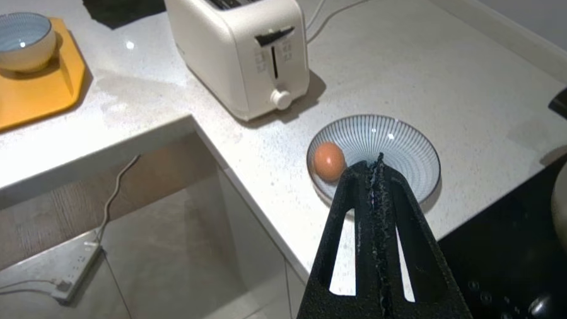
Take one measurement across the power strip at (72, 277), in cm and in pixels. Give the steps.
Real span ≈ 22.0 cm
Opposite edges: (60, 303), (91, 241)
Span in the image = √((91 − 60)² + (303 − 241)²) = 69 px
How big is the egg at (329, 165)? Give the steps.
Real span ≈ 5.2 cm
Opposite edges: (329, 142), (329, 181)
Span in the image = 181 − 142 = 39 px
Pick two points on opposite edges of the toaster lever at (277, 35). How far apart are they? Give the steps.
Real span ≈ 4.4 cm
Opposite edges: (257, 41), (290, 33)
Span in the image = √((290 − 257)² + (41 − 33)²) = 34 px
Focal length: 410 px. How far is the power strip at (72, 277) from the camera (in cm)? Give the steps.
Depth = focal length × real span / span in the image = 410 × 22.0 / 69 = 130.7 cm
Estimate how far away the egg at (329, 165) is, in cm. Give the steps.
Depth = focal length × real span / span in the image = 410 × 5.2 / 39 = 54.7 cm
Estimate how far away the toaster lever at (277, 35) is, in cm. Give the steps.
Depth = focal length × real span / span in the image = 410 × 4.4 / 34 = 53.1 cm
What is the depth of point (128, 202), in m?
1.541
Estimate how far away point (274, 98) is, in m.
0.589
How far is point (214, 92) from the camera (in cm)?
61.5
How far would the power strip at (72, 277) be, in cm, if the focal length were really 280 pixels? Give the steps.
Depth = focal length × real span / span in the image = 280 × 22.0 / 69 = 89.3 cm
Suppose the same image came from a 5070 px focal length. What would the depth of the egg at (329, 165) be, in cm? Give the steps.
Depth = focal length × real span / span in the image = 5070 × 5.2 / 39 = 676.0 cm
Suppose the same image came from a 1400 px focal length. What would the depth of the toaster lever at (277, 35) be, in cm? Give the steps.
Depth = focal length × real span / span in the image = 1400 × 4.4 / 34 = 181.2 cm
